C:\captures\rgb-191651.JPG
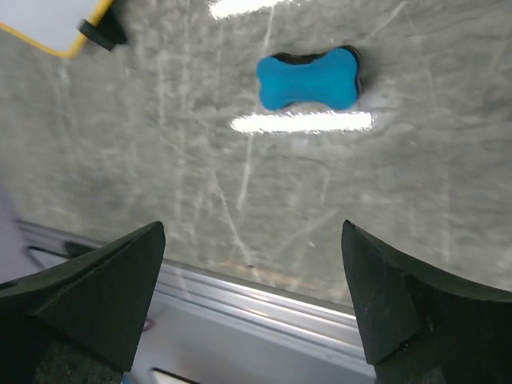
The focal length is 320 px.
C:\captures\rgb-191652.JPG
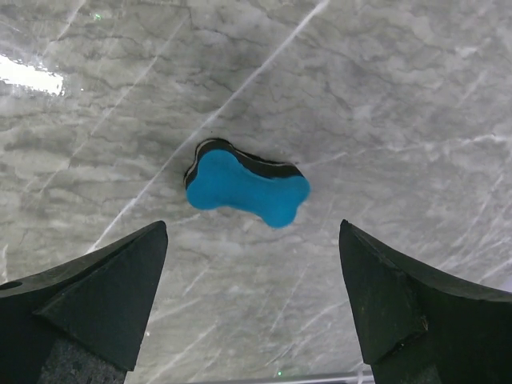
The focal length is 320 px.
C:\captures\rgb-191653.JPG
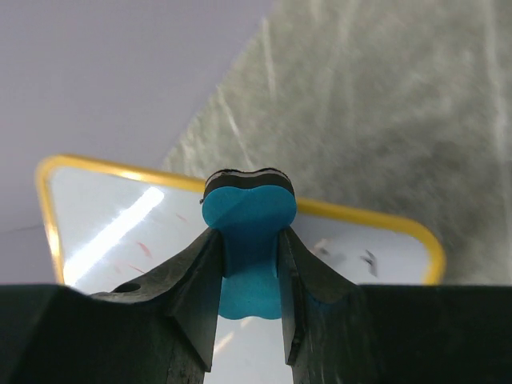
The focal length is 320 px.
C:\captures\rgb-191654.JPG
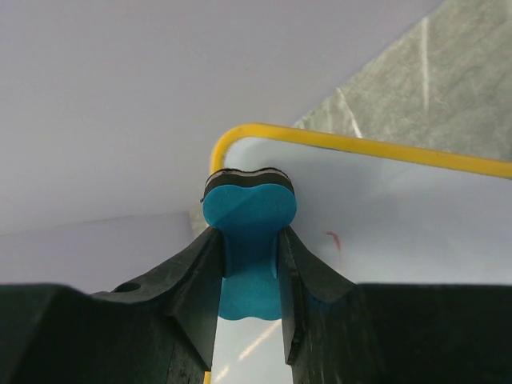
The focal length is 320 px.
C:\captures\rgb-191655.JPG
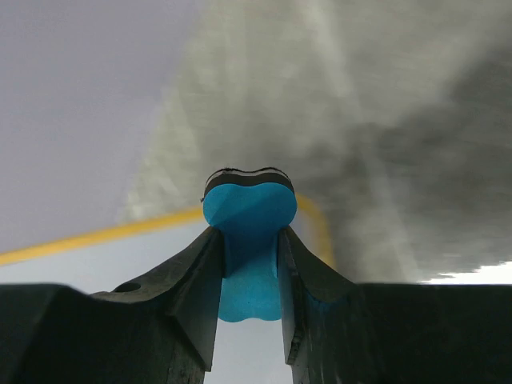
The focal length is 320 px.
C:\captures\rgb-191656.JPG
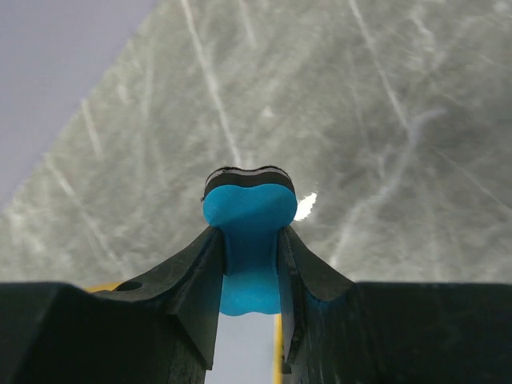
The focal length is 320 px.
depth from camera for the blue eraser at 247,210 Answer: 12.3 centimetres.
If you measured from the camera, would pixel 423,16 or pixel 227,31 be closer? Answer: Pixel 423,16.
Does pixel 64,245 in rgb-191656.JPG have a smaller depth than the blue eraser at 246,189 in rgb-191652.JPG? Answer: No.
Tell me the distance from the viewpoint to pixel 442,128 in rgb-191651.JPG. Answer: 20.3 centimetres.
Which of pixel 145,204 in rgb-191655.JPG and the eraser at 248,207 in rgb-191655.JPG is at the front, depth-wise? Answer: The eraser at 248,207 in rgb-191655.JPG.
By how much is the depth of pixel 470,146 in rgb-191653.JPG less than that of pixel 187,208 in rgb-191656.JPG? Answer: 12.6 centimetres.
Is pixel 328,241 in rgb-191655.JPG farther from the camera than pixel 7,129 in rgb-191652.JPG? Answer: Yes.
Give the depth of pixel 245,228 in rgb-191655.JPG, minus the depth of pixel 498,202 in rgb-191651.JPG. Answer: -8.0 centimetres.
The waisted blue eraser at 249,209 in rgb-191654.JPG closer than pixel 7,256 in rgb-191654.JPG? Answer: Yes.
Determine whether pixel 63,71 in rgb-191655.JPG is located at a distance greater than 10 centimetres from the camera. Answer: Yes.
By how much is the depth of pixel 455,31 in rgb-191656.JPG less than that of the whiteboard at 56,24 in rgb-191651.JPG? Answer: 11.1 centimetres.
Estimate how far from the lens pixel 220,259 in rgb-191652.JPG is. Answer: 23.1 centimetres.
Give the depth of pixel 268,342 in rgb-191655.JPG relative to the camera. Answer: 18.7 centimetres.
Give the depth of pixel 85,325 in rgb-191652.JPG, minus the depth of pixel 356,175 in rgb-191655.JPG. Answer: -7.5 centimetres.
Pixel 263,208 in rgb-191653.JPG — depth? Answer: 12.4 centimetres.
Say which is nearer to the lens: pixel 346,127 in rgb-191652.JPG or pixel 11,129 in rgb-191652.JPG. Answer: Pixel 11,129 in rgb-191652.JPG.
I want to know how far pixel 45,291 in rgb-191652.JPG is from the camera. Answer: 7.0 centimetres.
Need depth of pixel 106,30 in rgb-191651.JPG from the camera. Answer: 27.7 centimetres.
